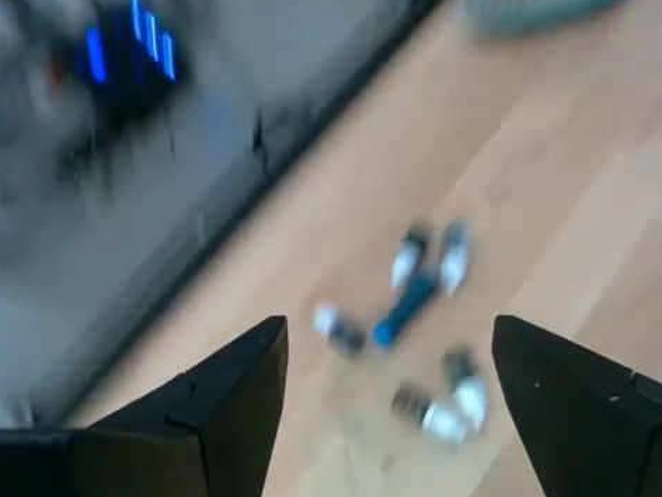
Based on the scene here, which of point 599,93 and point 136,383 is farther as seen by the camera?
point 136,383

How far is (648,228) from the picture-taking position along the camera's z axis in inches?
12.11

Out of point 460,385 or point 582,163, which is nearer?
point 460,385

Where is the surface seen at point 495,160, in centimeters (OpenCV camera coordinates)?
(14.1, -7.5, 38.4)

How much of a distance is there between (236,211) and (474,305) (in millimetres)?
248

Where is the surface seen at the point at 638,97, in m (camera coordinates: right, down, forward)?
(0.252, -0.123, 0.360)

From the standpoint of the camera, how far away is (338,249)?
0.404 m

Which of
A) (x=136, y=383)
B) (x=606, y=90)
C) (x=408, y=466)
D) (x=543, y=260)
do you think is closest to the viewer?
(x=408, y=466)

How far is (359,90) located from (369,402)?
327 mm

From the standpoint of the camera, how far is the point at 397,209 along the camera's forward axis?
1.312 feet

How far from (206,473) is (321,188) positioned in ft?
1.298

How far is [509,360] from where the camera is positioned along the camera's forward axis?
9.6 cm

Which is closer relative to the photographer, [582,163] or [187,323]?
[582,163]

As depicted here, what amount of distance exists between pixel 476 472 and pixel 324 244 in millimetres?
219

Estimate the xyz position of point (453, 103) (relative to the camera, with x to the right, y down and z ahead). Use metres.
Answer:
(0.119, -0.140, 0.435)

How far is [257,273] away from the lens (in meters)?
0.428

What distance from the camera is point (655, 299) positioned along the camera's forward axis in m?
0.285

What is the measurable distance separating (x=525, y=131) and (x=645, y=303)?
175 mm

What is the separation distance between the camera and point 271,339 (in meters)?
0.091

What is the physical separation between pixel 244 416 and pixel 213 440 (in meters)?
0.012

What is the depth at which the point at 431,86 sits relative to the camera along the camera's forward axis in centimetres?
45.7

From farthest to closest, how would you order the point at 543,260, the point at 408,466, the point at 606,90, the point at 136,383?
1. the point at 136,383
2. the point at 606,90
3. the point at 543,260
4. the point at 408,466

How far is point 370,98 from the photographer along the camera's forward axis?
483 mm
